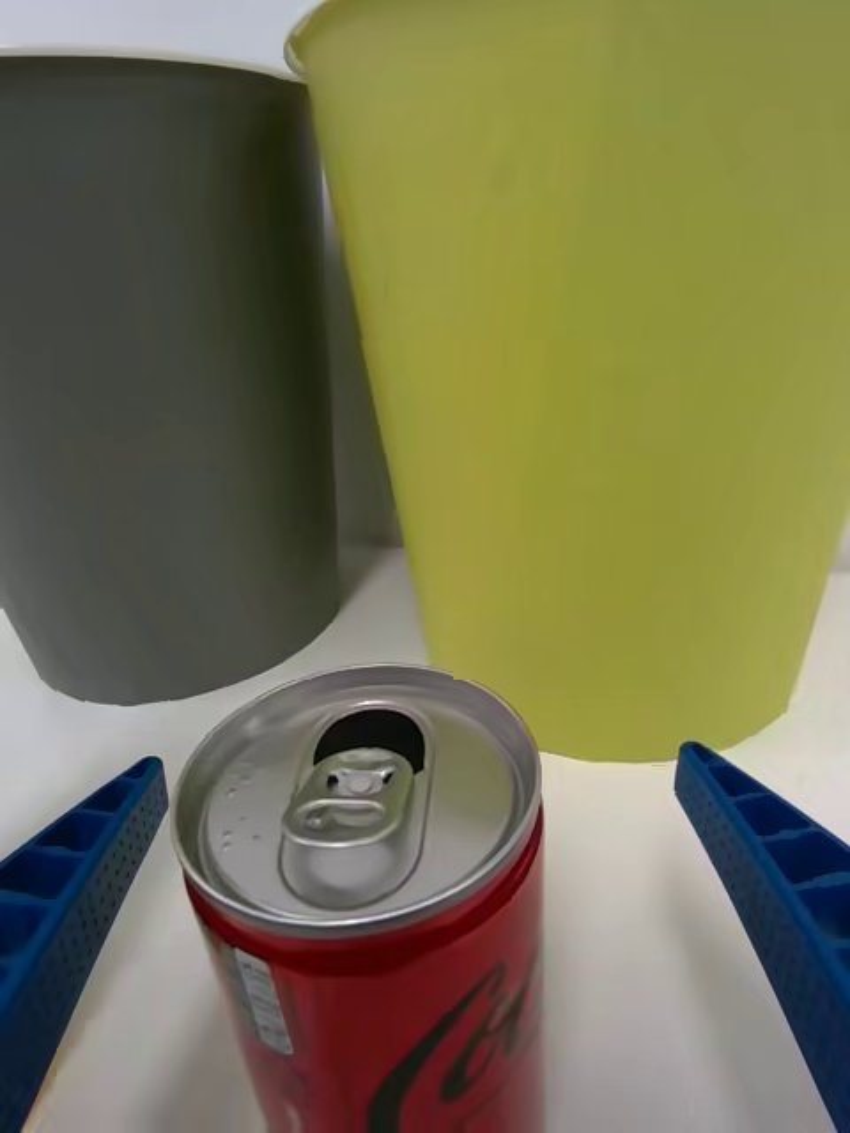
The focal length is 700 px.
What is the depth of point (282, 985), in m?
0.084
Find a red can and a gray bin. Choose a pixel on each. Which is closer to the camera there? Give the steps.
Red can: pixel (379, 886), depth ≈ 8.4 cm
Gray bin: pixel (169, 392), depth ≈ 24.5 cm
Compare the depths: 8.4 < 24.5
Closer to the camera: red can
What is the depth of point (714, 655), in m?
0.225
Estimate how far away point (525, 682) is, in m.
0.243
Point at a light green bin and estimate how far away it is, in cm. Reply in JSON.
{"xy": [604, 374], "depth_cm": 17.9}
